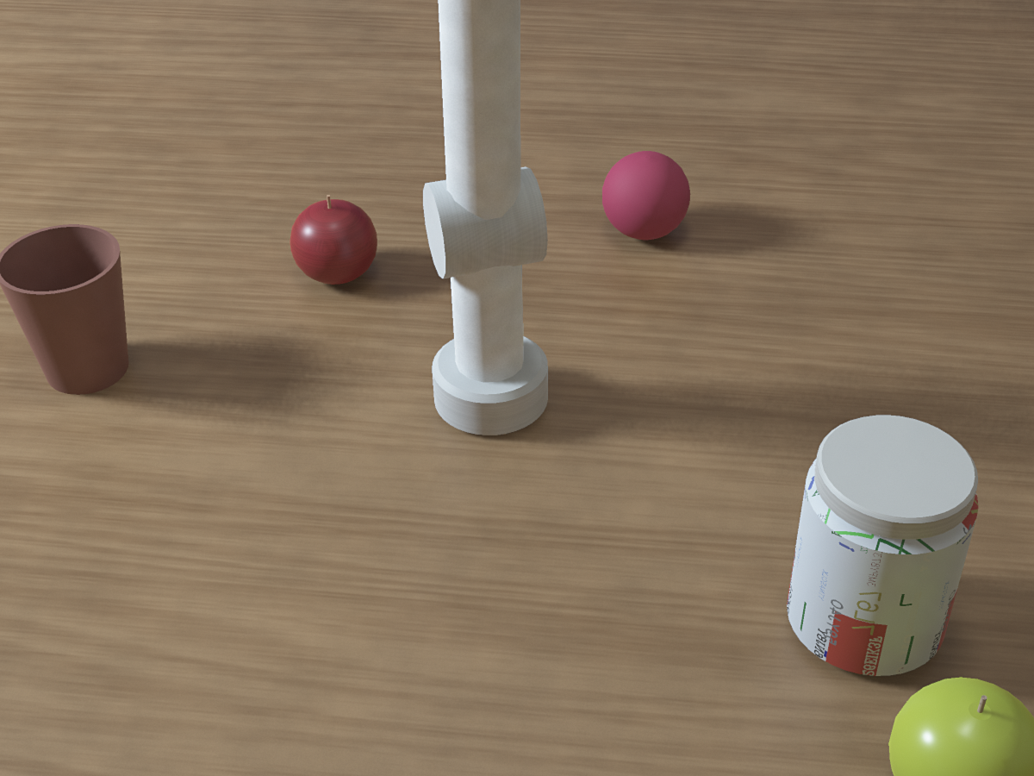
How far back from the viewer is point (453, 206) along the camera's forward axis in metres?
0.821

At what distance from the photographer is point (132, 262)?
107.4 centimetres

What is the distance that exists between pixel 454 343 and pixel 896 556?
0.330 metres

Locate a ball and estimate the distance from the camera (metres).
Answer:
[645, 195], 1.038 metres

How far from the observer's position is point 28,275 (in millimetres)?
946

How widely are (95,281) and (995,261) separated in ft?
2.114

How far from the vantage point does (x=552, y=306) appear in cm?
102.2

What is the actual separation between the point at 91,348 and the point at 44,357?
0.033m

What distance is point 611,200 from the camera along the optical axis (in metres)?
1.054

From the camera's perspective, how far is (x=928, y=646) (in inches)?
29.56

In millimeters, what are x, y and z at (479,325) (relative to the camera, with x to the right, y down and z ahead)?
(-23, -39, 874)

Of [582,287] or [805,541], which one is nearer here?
[805,541]

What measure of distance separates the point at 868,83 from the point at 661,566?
2.057 feet

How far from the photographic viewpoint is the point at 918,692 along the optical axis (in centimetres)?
68.9

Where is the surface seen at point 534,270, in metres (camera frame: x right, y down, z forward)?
(0.013, -0.088, 1.057)

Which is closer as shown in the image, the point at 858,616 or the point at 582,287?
the point at 858,616

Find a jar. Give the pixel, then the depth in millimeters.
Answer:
[881,544], 697 millimeters

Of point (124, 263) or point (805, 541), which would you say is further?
point (124, 263)

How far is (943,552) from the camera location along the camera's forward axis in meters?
0.700
